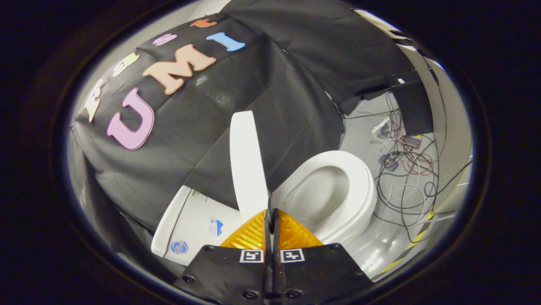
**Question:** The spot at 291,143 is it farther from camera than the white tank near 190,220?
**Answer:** Yes

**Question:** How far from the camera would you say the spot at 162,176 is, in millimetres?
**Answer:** About 506 millimetres

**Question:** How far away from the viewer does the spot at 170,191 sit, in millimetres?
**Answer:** About 523 millimetres

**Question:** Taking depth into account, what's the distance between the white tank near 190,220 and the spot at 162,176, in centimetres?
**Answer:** About 37.4 centimetres

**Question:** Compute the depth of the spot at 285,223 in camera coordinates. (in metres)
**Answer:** About 0.107 metres

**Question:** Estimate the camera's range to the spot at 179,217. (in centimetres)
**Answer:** About 28.7 centimetres

